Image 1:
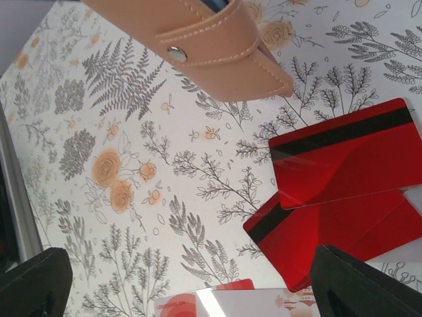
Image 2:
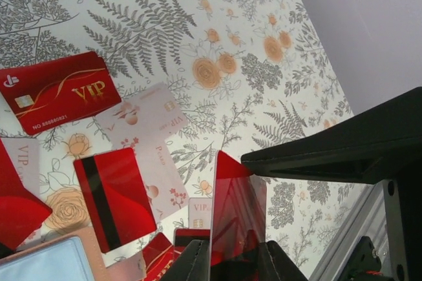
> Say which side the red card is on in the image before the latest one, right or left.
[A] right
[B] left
A
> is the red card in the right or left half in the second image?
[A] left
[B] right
A
